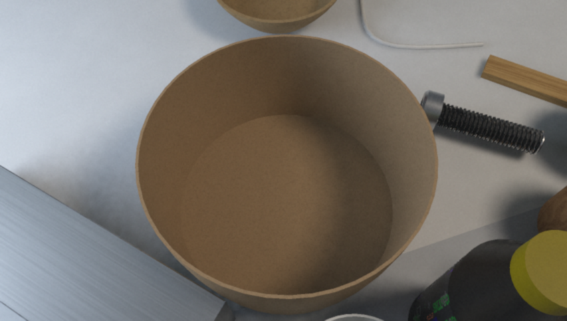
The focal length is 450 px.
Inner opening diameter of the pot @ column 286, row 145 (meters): 0.168 meters
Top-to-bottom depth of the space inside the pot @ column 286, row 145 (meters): 0.081 meters
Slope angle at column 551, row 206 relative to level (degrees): 90 degrees
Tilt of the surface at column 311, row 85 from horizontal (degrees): 85 degrees
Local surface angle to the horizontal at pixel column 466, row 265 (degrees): 65 degrees
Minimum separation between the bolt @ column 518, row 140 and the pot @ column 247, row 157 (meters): 0.038 meters
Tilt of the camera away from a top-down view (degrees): 29 degrees
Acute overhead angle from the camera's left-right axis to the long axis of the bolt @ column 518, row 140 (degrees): 21 degrees
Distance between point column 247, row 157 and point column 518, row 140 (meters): 0.204 meters
